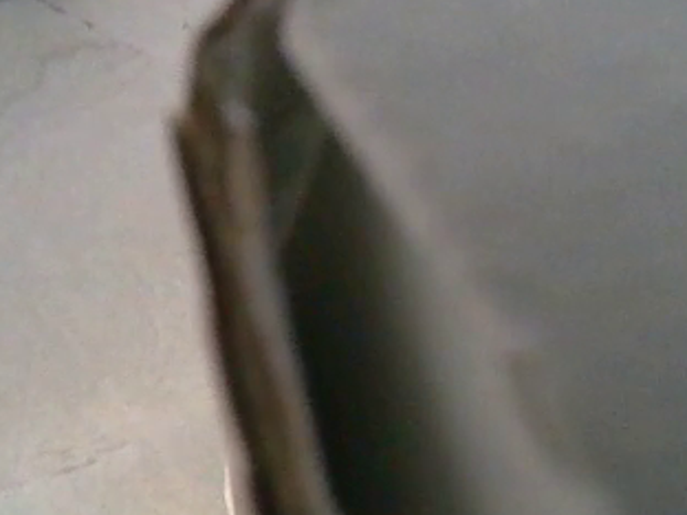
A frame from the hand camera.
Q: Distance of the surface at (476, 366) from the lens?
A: Approximately 19.6 cm.
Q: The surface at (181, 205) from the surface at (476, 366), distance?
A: approx 8.0 cm
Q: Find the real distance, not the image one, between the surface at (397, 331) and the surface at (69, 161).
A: 8.9 cm
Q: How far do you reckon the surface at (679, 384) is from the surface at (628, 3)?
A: It's about 11.2 cm.
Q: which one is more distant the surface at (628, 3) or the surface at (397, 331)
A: The surface at (628, 3) lies farther out.
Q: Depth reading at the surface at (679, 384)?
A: The depth is 20.0 cm.
